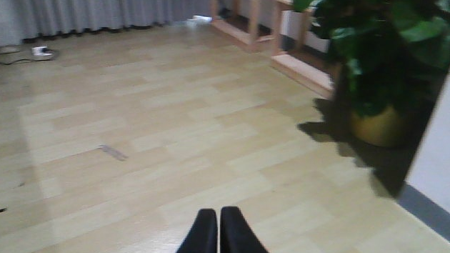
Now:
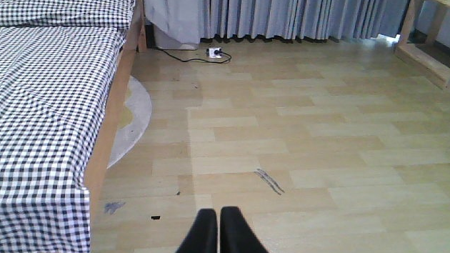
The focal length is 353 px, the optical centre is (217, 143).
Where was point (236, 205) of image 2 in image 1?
[82, 179]
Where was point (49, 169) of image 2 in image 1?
out of view
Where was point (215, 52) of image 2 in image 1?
[42, 50]
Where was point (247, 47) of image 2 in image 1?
[76, 41]
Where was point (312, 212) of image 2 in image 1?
[153, 167]
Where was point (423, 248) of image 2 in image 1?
[240, 169]
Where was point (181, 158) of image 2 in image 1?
[19, 153]
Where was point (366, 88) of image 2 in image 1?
[189, 62]
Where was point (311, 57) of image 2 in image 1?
[139, 43]
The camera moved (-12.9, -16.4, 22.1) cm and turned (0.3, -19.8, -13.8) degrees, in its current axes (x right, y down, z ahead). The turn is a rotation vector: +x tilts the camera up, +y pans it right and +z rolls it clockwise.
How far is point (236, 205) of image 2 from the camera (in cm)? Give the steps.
Match in image 1: (82, 179)
Lens distortion: small
Corrected for the turn = (82, 179) rotated by (-0.3, 19.8, 13.8) degrees = (204, 161)
Shift in y = 161 - 205 = -44 px
Pixels from centre = 161 - 143 = 18 px
Depth = (focal length * move down - pixels from centre * move ahead) / shift = (353 * (-16.4) - 18 * 22.1) / (-44) = (-5789.2 - 397.8) / (-44) = -6187 / (-44) = 140.6 cm
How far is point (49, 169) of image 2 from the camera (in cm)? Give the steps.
Match in image 1: out of view, so can't triangulate
Estimated depth ~ 82.9 cm
